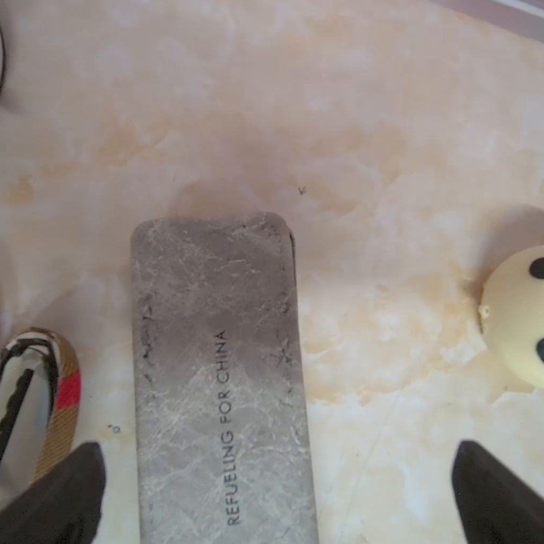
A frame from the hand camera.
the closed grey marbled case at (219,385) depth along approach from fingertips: 4.2 centimetres
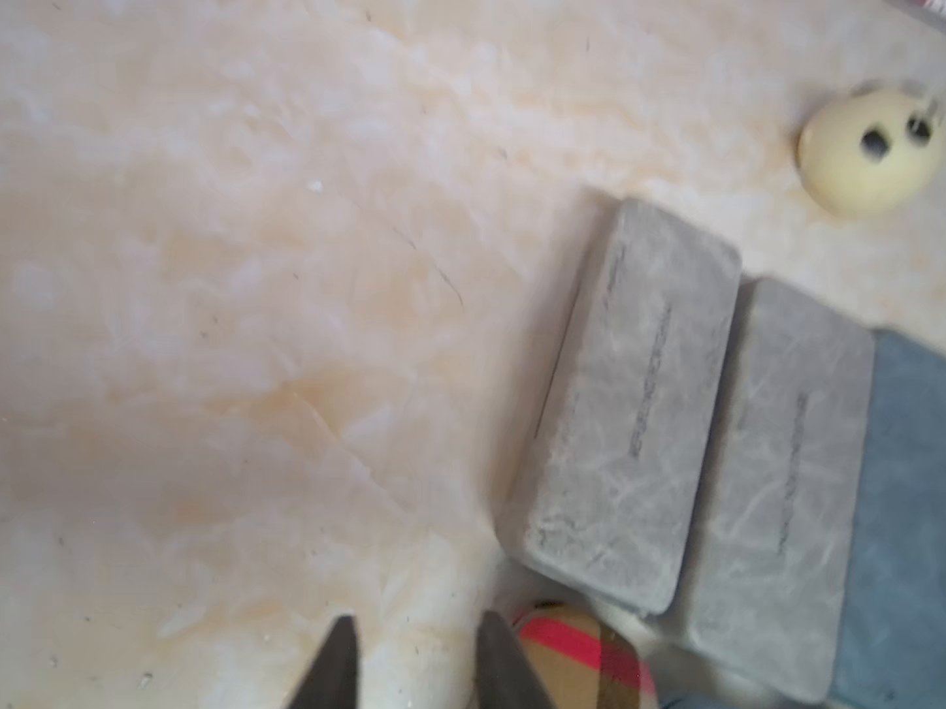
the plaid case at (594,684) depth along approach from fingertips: 2.6 centimetres
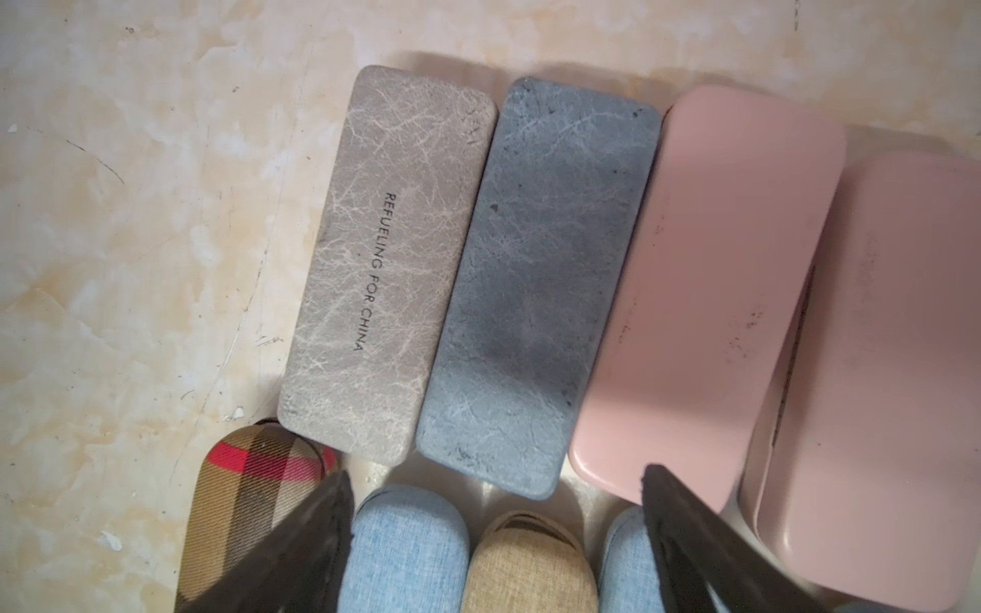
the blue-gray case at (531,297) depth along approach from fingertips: 7.3 centimetres
